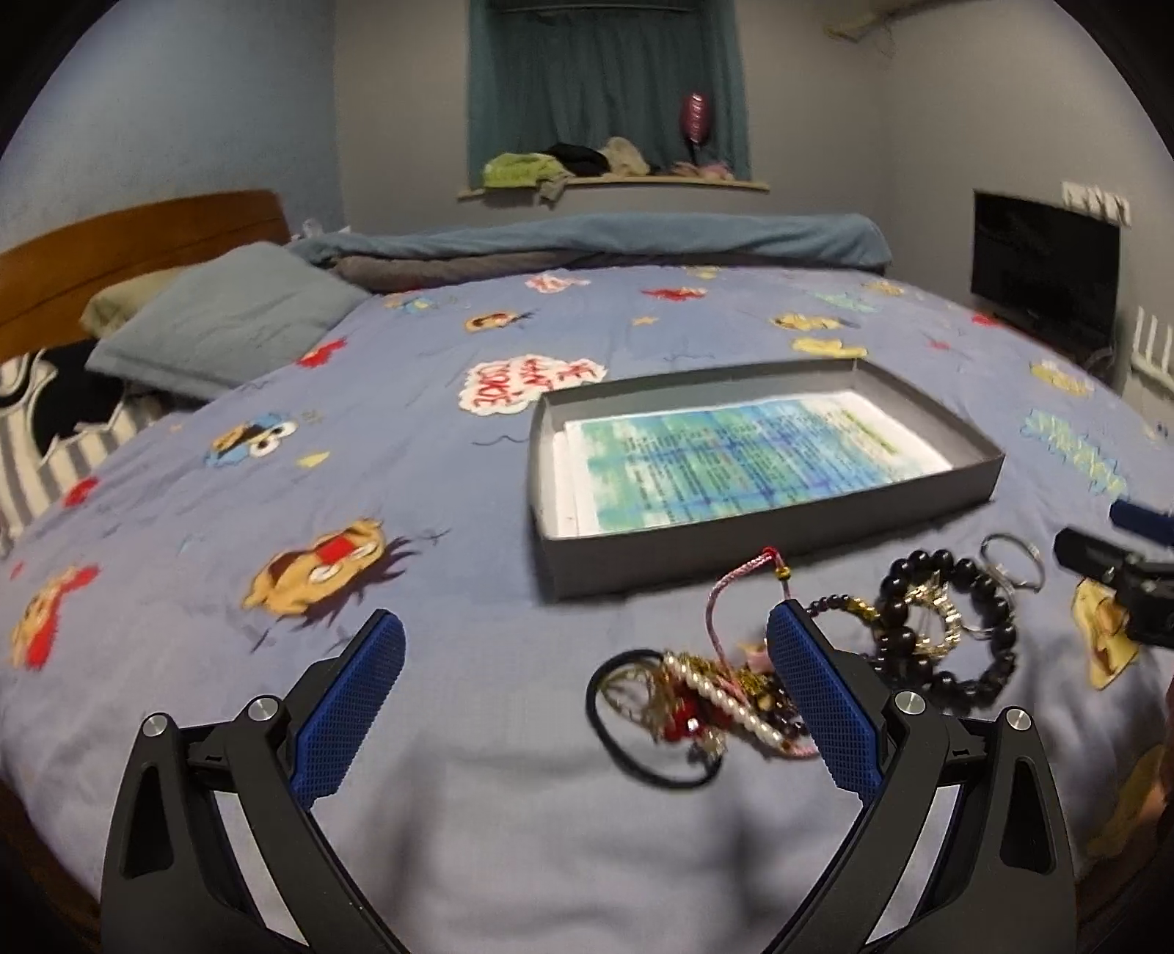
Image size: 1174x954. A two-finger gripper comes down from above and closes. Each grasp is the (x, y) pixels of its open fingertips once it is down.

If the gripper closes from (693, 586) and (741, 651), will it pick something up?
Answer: Yes

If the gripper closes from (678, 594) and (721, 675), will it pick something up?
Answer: Yes

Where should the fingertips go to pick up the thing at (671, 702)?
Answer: [[704, 581], [755, 769]]

